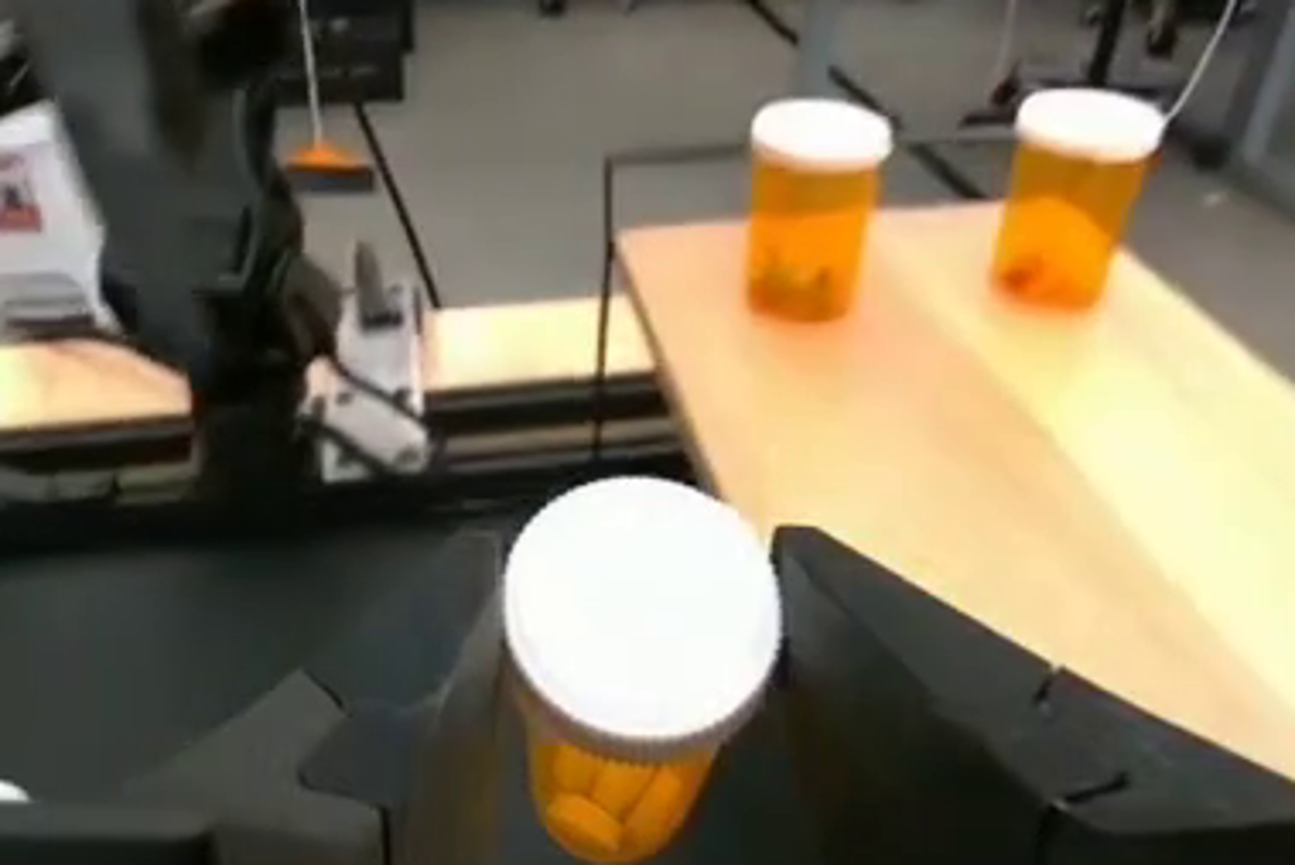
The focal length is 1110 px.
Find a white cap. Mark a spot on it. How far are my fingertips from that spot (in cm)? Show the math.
Where the fingertips would meet: pixel (632, 569), depth ≈ 10.9 cm
White cap: pixel (644, 620), depth ≈ 10.2 cm
Ahead = object depth - fingertip depth = 10.2 - 10.9 = -0.7 cm
Right of the fingertips ≈ 0.0 cm
Down from the fingertips ≈ 0.4 cm
Straight-line distance = √(ahead² + right² + down²) = √((-0.7)² + 0.0² + 0.4²) = 0.8 cm
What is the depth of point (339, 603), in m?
0.480
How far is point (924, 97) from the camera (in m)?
3.351
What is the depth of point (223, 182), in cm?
43.7
